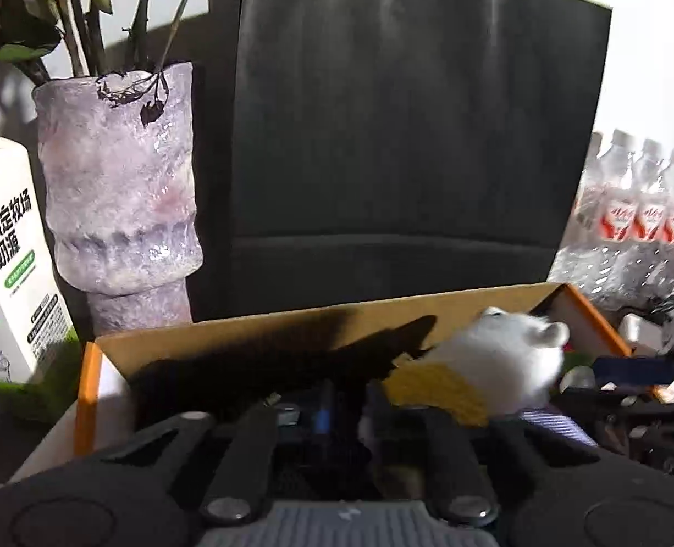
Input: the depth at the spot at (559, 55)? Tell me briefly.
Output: Along the camera's viewing axis, the spot at (559, 55) is 223 mm out.
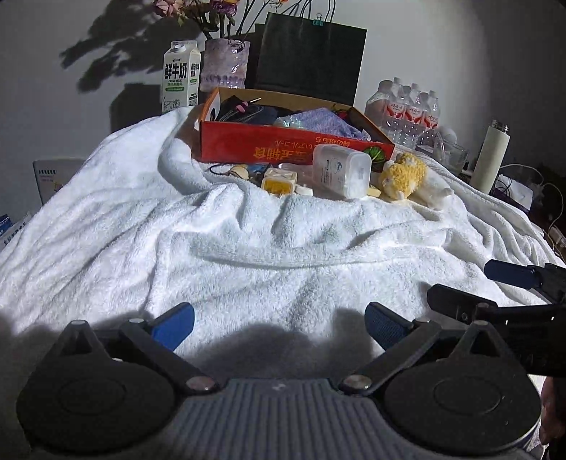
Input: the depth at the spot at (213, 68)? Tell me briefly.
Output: Along the camera's viewing axis, the spot at (213, 68) is 559 mm out.
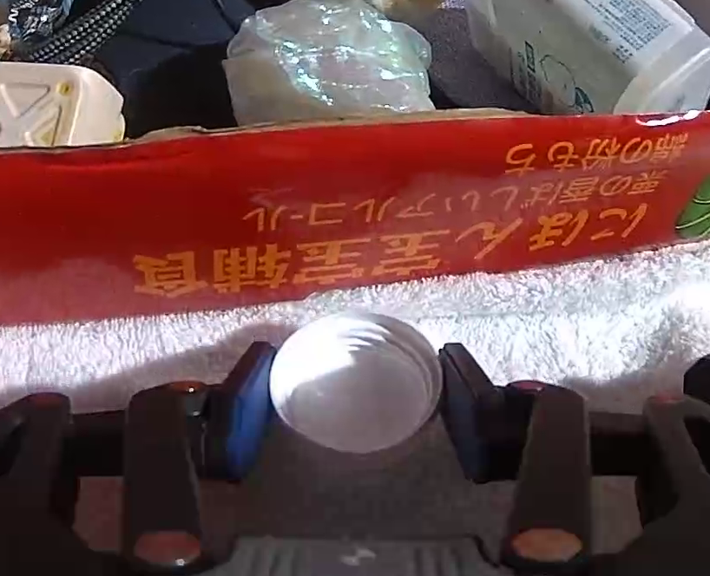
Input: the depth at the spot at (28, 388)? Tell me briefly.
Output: Along the camera's viewing axis, the spot at (28, 388) is 161 mm out.
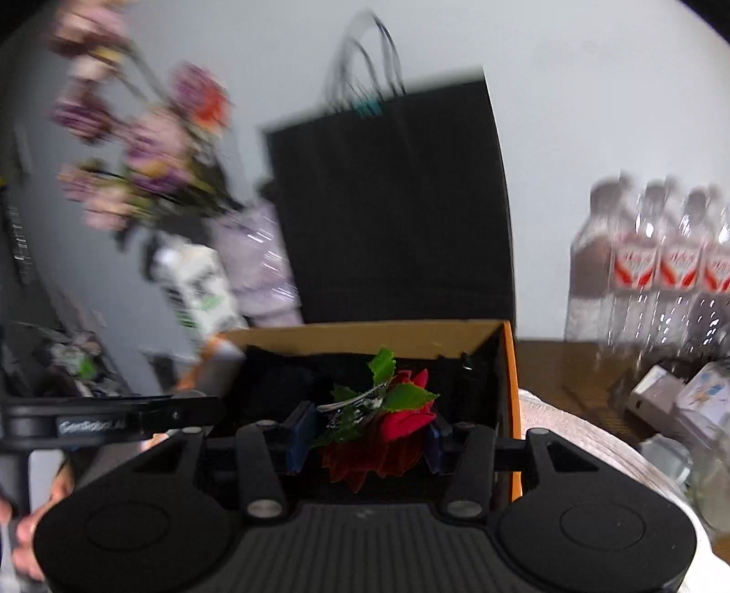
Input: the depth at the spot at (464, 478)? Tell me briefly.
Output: Along the camera's viewing axis, the spot at (464, 478) is 67 mm out.
